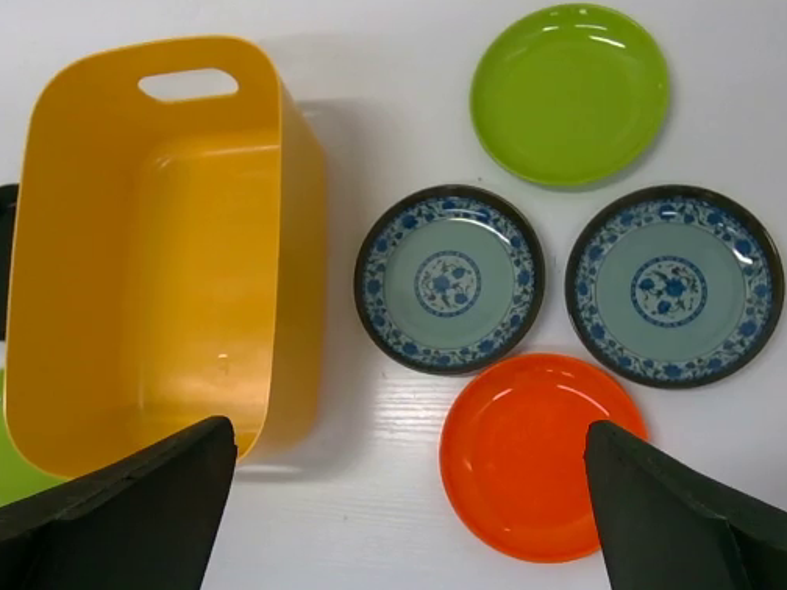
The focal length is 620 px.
Can you tell whether the glossy blue-patterned plate seen at (675, 278) is broader than 30 centimeters?

No

Which sits in front relative to the camera, the glossy blue-patterned plate seen at (675, 278) or the smooth yellow-orange plastic bin?

That's the glossy blue-patterned plate.

